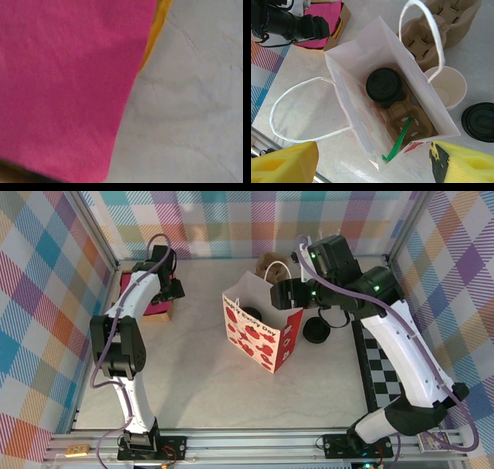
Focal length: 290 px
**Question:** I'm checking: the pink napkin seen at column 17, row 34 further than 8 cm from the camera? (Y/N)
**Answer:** Y

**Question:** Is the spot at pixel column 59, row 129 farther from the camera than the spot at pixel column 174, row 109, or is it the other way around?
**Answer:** the spot at pixel column 174, row 109

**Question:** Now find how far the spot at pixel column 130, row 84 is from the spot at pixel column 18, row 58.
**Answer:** 6.2 cm

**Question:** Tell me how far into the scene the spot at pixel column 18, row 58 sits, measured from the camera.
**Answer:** 15.4 cm

